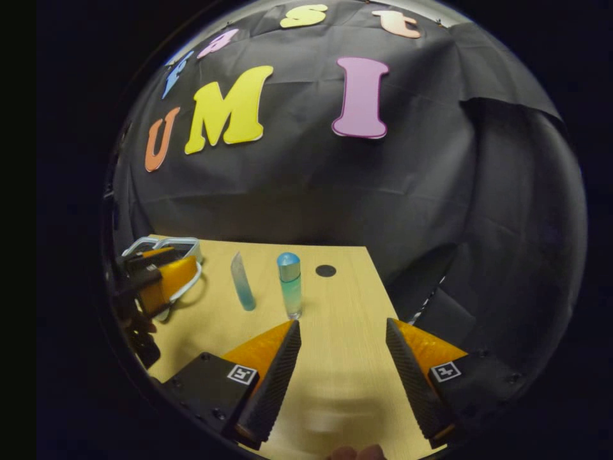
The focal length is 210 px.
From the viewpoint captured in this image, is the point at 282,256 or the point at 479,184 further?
the point at 479,184

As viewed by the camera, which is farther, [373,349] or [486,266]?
[486,266]

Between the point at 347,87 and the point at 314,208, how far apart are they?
0.440 m

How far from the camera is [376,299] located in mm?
395

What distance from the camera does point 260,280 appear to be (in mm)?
478

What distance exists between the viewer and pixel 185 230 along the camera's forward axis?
0.723m

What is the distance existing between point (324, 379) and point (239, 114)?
2.533ft

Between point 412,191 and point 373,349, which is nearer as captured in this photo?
point 373,349

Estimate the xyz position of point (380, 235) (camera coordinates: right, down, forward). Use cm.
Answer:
(23.8, 2.0, 62.6)

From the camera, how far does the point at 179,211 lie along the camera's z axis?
0.688 m

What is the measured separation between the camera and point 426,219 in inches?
23.43

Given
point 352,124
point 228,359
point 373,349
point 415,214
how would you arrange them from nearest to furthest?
point 228,359
point 373,349
point 352,124
point 415,214

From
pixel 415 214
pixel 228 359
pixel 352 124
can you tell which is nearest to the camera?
pixel 228 359

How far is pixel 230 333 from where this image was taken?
1.030 feet

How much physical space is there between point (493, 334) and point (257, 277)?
86.3cm

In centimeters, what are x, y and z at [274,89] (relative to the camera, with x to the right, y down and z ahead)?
(-12.6, -48.9, 48.3)

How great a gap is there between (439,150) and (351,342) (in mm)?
677

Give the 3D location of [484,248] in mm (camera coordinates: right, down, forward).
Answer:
(635, 73, 519)

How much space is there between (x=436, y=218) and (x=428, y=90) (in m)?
0.537

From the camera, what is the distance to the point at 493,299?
45.0 centimetres

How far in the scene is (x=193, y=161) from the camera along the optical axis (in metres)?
0.615

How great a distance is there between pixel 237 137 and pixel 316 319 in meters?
0.610

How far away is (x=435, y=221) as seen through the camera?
0.598 m
